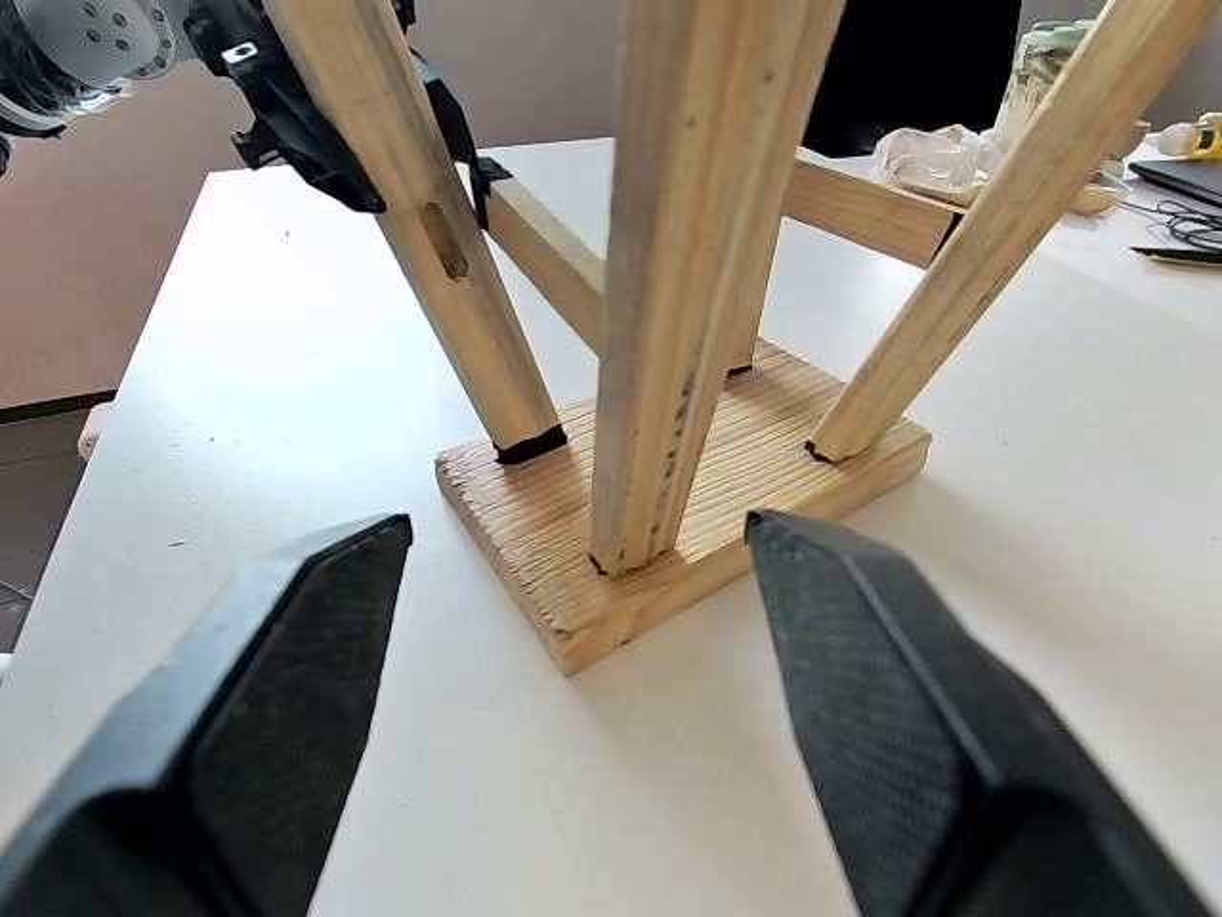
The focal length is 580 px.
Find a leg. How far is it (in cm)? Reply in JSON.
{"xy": [1138, 42], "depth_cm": 14.9}
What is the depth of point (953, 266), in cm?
20.4
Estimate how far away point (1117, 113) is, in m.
0.16
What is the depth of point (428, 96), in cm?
19.5
